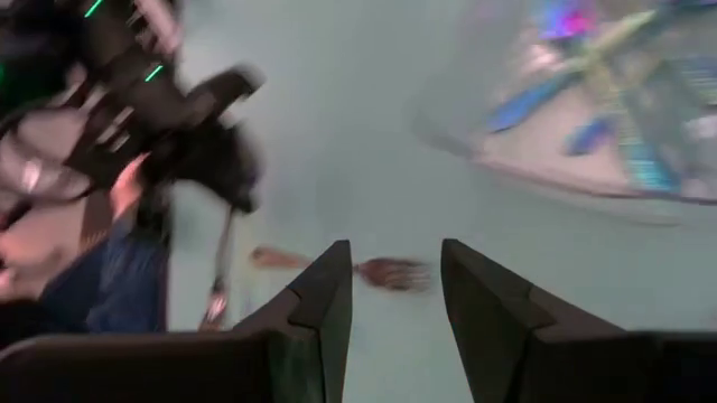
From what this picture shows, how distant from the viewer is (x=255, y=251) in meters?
0.39

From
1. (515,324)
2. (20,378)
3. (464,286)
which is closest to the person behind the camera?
(20,378)

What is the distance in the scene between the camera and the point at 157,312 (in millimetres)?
462

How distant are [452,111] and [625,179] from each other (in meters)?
0.14

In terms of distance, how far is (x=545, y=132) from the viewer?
0.28 metres

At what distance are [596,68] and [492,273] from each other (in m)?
0.26

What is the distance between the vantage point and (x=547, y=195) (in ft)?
0.86

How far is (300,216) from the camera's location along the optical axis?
37.5 cm

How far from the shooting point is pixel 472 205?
28.9 centimetres

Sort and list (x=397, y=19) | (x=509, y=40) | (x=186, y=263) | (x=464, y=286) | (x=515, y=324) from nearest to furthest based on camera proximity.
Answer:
(x=515, y=324) < (x=464, y=286) < (x=509, y=40) < (x=397, y=19) < (x=186, y=263)

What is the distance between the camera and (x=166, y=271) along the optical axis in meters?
0.46

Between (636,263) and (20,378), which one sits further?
(636,263)

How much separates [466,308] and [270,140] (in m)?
0.38

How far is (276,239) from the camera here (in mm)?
385

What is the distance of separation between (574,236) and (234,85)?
0.26 meters

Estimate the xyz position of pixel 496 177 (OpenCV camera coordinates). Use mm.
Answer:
(110, -19, 285)

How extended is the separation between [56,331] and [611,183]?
0.82 metres

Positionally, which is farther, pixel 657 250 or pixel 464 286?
pixel 657 250

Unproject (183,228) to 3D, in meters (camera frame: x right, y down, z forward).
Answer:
(-0.227, 0.035, 0.469)

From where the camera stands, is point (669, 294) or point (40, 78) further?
point (40, 78)

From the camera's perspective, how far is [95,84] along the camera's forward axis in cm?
26.6

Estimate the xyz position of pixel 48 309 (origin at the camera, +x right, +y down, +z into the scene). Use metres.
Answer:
(-0.556, 0.194, 0.646)
